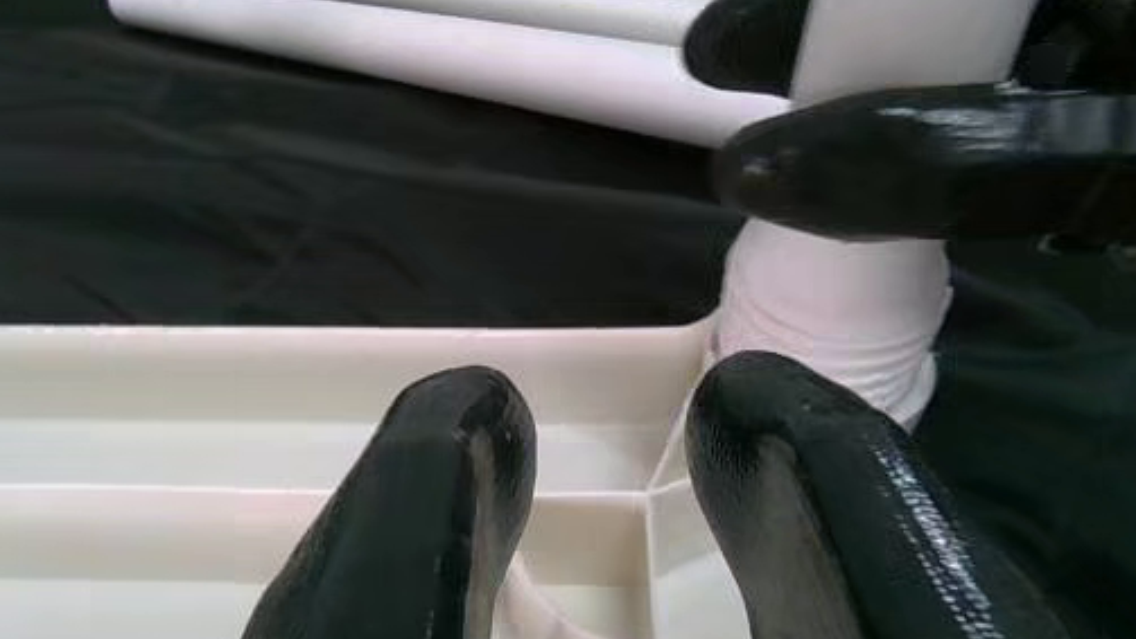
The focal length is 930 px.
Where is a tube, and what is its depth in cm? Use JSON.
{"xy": [597, 80], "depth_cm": 36.5}
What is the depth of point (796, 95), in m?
0.174
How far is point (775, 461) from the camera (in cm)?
7.7
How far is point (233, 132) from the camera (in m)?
0.405
